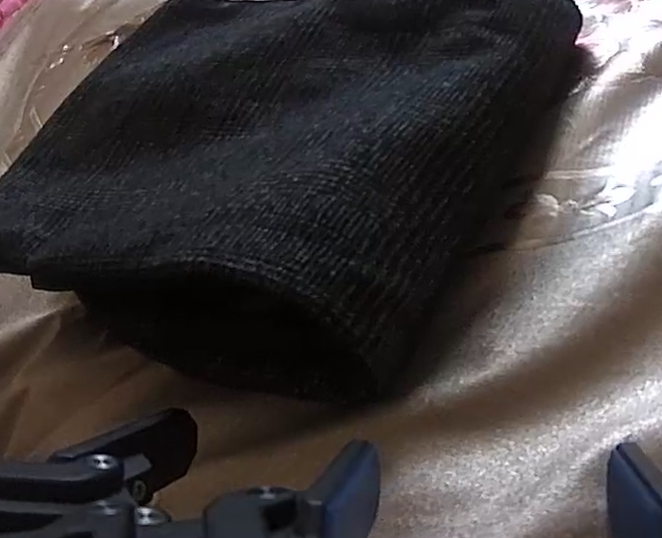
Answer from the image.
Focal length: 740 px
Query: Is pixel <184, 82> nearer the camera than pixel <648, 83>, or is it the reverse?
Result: pixel <648, 83>
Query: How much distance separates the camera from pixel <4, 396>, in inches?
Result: 11.8 inches
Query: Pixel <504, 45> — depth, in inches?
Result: 10.2 inches
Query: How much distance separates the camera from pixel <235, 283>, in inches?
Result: 7.8 inches
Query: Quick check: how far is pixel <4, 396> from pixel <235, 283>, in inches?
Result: 6.5 inches
